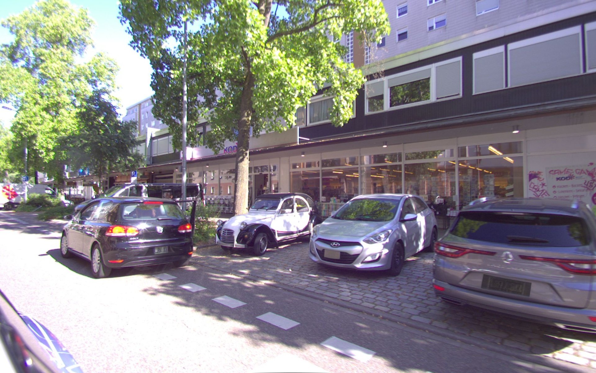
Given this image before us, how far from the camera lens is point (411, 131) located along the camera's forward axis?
439 inches

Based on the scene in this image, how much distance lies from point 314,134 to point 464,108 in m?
7.30

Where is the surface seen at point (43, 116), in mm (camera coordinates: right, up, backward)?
(-20980, 5624, -25970)

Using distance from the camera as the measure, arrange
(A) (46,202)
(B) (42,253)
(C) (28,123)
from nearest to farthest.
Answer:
(B) (42,253) → (C) (28,123) → (A) (46,202)

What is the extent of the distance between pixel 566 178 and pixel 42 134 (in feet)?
110

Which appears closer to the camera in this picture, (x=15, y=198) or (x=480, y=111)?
(x=480, y=111)

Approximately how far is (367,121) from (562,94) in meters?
6.99

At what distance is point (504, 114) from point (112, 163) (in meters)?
20.9

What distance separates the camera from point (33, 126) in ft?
83.9

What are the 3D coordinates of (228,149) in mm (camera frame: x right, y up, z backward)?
(-3864, 2077, -18465)

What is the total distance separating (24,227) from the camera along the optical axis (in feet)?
46.7

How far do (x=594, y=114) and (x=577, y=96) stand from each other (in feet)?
5.13

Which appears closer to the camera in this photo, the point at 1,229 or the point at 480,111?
the point at 480,111

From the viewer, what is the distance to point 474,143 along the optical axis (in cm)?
1163

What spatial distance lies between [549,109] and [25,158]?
134ft

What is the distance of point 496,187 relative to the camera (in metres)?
11.2

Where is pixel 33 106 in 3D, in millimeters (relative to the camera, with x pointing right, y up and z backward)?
(-21457, 6303, -25550)

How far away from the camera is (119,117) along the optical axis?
20.9 meters

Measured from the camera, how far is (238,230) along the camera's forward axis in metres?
7.49

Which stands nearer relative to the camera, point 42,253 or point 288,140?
point 42,253

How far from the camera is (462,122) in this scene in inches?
470

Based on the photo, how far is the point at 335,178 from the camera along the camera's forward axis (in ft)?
106

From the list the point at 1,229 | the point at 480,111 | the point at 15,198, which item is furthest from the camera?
the point at 15,198
